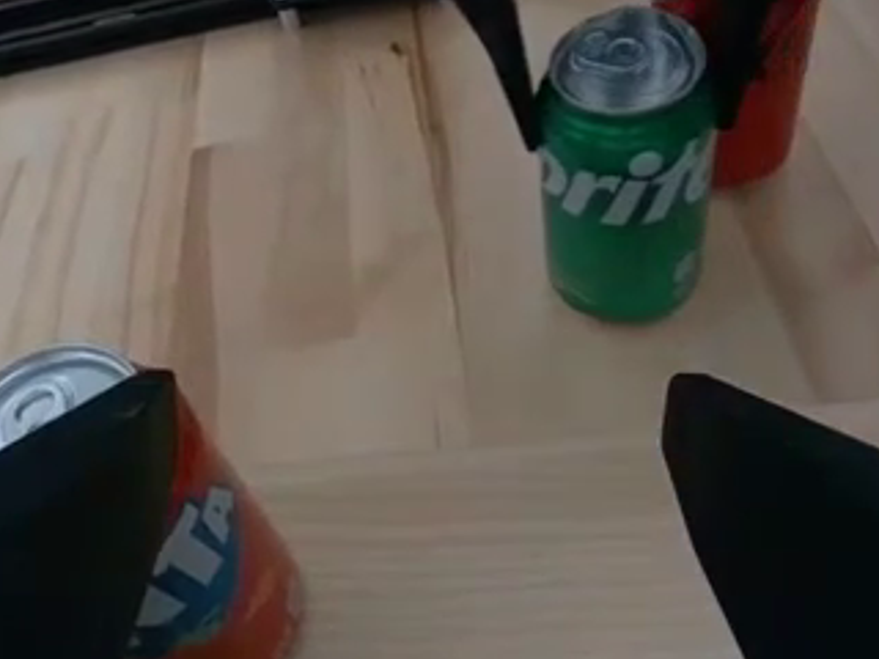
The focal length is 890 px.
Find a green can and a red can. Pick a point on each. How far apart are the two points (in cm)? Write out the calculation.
Green can: pixel (627, 113), depth ~ 30.2 cm
Red can: pixel (756, 144), depth ~ 40.0 cm
Gap in the image plane ~ 8.9 cm
Depth gap = 40.0 - 30.2 = 9.8 cm
Straight-line distance = sqrt(gap in the image plane**2 + depth gap**2) = sqrt(8.9**2 + 9.8**2) = 13.2 cm
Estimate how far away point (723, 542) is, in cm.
9.4
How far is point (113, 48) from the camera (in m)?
0.61
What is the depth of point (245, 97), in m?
0.54
